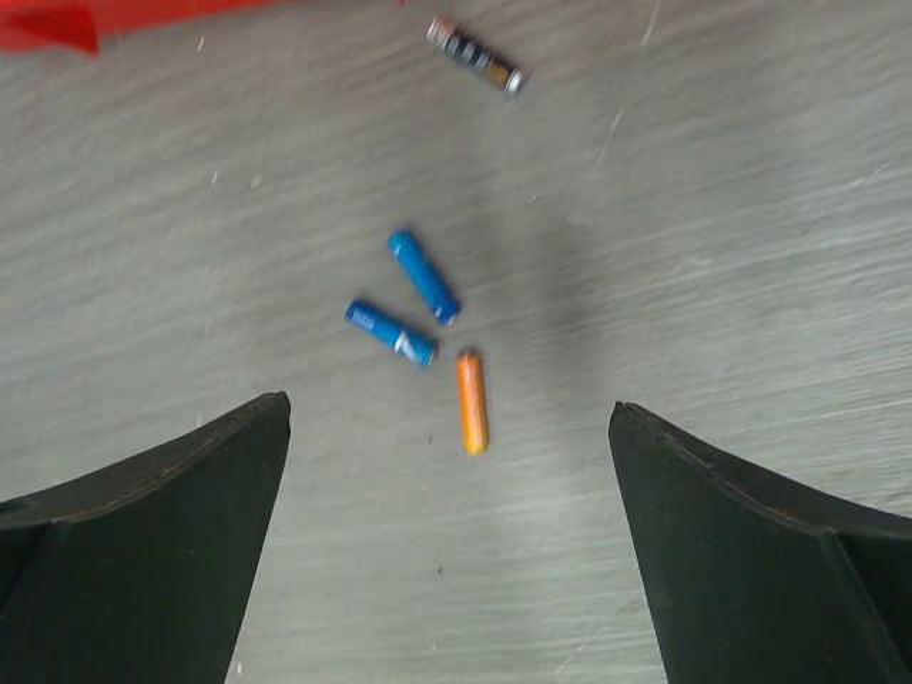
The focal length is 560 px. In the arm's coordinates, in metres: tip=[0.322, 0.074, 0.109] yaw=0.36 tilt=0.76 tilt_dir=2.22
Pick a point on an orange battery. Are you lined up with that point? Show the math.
Orange battery: at (470, 374)
Where the gripper would land if it went straight down: (508, 352)
Gap right in the picture ≈ -0.014 m
Gap up in the picture ≈ -0.008 m
Picture right, in the arm's axes = (cos(yaw), sin(yaw)) = (cos(0.36), sin(0.36)) = (0.936, 0.352)
Picture up, in the arm's axes = (-sin(yaw), cos(yaw)) = (-0.352, 0.936)
Move = gap right · picture right + gap up · picture up = -0.014 · (0.936, 0.352) + (-0.008) · (-0.352, 0.936) = (-0.010, -0.012) m
New position = tip + move = (0.322, 0.074) + (-0.010, -0.012) = (0.312, 0.062) m
Distance to move = √((-0.010)² + (-0.012)²) = 0.016 m
Lined up (within 0.02 m)? 0.016 < 0.02, so yes
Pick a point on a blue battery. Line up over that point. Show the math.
Blue battery: at (403, 245)
Where the gripper would land if it went straight down: (508, 352)
Gap right in the picture ≈ -0.042 m
Gap up in the picture ≈ 0.045 m
Picture right, in the arm's axes = (cos(yaw), sin(yaw)) = (cos(0.36), sin(0.36)) = (0.936, 0.352)
Picture up, in the arm's axes = (-sin(yaw), cos(yaw)) = (-0.352, 0.936)
Move = gap right · picture right + gap up · picture up = -0.042 · (0.936, 0.352) + 0.045 · (-0.352, 0.936) = (-0.055, 0.027) m
New position = tip + move = (0.322, 0.074) + (-0.055, 0.027) = (0.267, 0.101) m
Distance to move = √((-0.055)² + 0.027²) = 0.061 m
Lined up already (within 0.02 m)? 0.061 ≥ 0.02, so no
